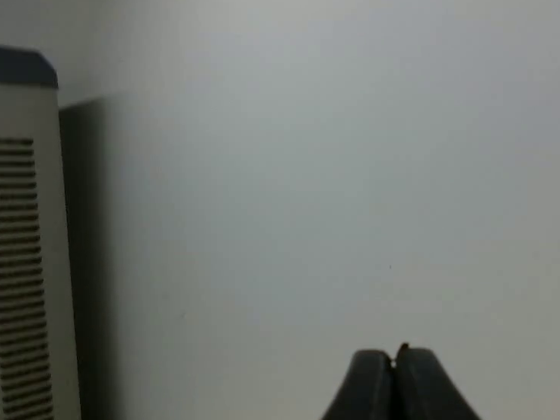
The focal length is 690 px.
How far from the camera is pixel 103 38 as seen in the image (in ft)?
3.81

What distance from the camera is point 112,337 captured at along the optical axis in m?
1.24

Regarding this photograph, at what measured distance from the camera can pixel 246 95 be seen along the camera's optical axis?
0.94 metres

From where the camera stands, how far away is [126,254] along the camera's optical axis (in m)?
1.18

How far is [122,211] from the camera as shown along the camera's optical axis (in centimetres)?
117.2

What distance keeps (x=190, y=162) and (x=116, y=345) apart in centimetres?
38.6

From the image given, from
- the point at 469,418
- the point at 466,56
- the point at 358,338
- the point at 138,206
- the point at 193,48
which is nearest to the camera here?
the point at 469,418

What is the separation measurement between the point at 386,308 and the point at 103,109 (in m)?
0.61

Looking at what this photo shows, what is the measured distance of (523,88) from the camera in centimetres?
66.3

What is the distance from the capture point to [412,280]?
785 mm

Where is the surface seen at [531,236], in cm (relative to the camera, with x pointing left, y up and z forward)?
(-25.4, -2.6, 67.4)

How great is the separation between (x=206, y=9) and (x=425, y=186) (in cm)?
42.6

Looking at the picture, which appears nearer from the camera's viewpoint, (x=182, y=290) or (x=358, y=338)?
(x=358, y=338)

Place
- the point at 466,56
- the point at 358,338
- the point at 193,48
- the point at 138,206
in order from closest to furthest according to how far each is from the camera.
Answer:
the point at 466,56, the point at 358,338, the point at 193,48, the point at 138,206

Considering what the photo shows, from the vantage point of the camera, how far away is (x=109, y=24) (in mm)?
1144

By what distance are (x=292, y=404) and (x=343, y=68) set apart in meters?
0.46

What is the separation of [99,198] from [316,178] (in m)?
0.49

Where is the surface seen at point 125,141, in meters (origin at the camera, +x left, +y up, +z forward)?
(0.244, 0.108, 1.147)

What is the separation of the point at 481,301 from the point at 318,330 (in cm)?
24.9

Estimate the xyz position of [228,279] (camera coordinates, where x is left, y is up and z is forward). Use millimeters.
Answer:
(73, -101, 1011)

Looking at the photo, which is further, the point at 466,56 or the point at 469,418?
the point at 466,56

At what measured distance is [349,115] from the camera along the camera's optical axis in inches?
32.33

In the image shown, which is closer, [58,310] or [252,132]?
[252,132]
